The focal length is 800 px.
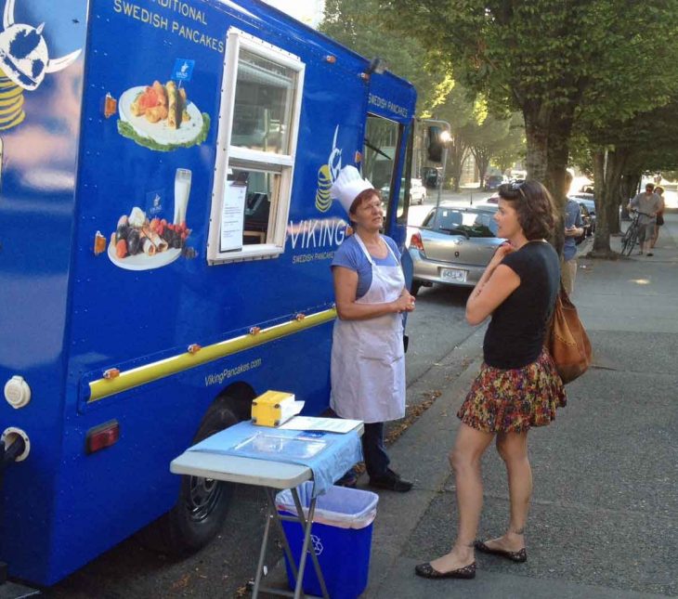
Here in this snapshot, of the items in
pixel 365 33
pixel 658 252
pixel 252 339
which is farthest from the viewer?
pixel 365 33

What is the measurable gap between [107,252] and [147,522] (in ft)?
4.18

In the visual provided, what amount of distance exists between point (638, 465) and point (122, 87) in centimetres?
435

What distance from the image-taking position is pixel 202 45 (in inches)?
137

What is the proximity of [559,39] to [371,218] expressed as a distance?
7.20 metres

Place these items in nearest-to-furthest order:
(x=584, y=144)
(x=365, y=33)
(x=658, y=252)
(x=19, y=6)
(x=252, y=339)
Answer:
1. (x=19, y=6)
2. (x=252, y=339)
3. (x=584, y=144)
4. (x=658, y=252)
5. (x=365, y=33)

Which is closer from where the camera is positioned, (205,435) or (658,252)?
(205,435)

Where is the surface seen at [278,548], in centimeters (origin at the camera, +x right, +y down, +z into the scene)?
(-32, 132, 426)

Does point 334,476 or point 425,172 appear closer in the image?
point 334,476

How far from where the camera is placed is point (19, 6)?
2.88 m

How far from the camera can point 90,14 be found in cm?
284

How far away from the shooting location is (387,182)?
21.7ft

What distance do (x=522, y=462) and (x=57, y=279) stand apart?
234cm

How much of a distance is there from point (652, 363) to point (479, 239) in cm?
455

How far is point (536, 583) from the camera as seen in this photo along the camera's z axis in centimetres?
387

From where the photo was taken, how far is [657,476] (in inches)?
212

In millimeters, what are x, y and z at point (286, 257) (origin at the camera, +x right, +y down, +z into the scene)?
(-298, -237, 4555)

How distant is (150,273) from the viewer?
332 cm

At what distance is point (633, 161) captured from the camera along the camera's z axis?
29.3 metres

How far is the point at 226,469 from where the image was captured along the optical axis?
2850mm

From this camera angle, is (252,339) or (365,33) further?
(365,33)

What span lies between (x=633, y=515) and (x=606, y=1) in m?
7.42

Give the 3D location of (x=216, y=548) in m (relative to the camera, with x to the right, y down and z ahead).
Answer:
(-0.65, 1.33, 4.28)
